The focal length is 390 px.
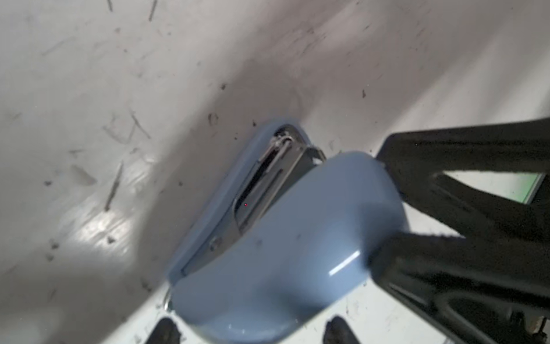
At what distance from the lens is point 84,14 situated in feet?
0.262

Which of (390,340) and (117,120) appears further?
(390,340)

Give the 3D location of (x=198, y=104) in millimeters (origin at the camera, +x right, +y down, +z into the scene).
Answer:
(-21, -18, 105)

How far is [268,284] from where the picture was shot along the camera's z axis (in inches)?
3.59

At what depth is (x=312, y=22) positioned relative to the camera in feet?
0.415

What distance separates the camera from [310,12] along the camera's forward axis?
12.5 centimetres

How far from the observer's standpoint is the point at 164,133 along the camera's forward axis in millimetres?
101

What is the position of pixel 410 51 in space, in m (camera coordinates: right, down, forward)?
(0.059, -0.050, 0.170)

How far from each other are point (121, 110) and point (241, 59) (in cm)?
3.8

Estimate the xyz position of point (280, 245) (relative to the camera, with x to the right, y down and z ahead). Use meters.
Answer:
(0.001, 0.015, 0.091)

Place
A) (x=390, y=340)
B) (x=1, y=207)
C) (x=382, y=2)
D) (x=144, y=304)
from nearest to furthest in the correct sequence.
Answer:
(x=1, y=207), (x=144, y=304), (x=382, y=2), (x=390, y=340)

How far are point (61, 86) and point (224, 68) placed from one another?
1.70 inches

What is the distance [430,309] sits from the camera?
92 millimetres

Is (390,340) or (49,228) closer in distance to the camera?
(49,228)

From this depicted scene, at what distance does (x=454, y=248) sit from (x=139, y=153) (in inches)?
2.86

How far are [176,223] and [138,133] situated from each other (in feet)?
0.089

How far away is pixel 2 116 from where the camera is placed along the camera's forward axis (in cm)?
7.5

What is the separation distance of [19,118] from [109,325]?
5.5 centimetres

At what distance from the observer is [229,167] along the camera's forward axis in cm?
11.8

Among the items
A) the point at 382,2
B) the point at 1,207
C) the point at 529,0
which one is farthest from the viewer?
the point at 529,0

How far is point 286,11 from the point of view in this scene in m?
0.118

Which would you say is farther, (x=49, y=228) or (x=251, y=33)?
(x=251, y=33)
